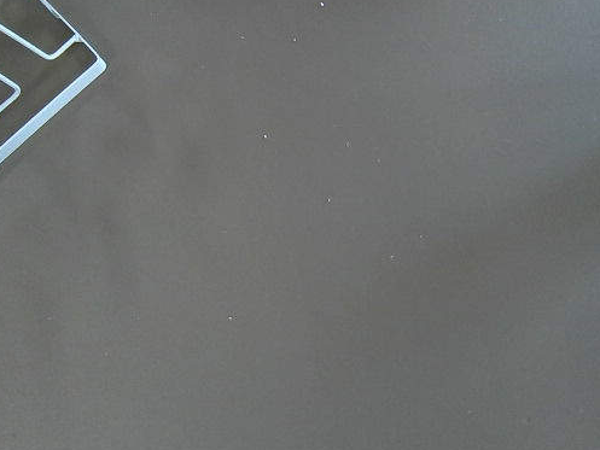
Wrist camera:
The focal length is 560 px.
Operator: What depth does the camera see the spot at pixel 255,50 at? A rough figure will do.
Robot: 16 inches.
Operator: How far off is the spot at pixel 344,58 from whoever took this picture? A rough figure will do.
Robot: 16 inches.
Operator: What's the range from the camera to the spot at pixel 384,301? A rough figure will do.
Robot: 16 inches.
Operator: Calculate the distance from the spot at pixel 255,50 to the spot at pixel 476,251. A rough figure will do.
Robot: 9 inches.
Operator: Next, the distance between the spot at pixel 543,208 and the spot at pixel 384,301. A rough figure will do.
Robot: 5 inches.
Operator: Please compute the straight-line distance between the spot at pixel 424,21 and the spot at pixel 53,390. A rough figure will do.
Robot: 15 inches.
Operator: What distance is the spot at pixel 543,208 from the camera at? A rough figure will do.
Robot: 16 inches.
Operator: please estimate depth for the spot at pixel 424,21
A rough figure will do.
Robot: 17 inches.
